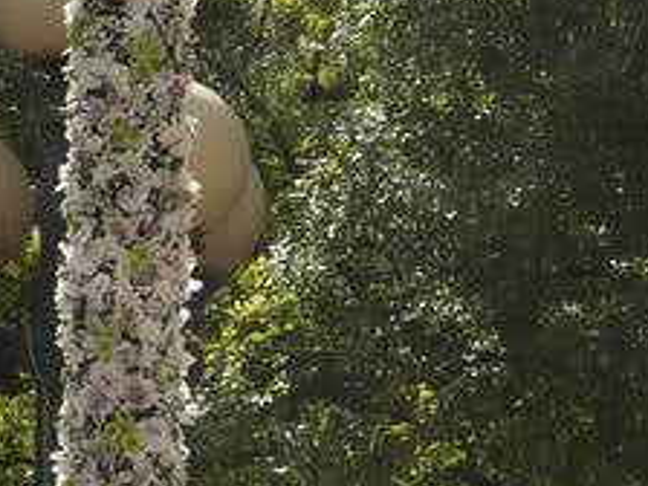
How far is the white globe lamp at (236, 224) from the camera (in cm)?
910.2
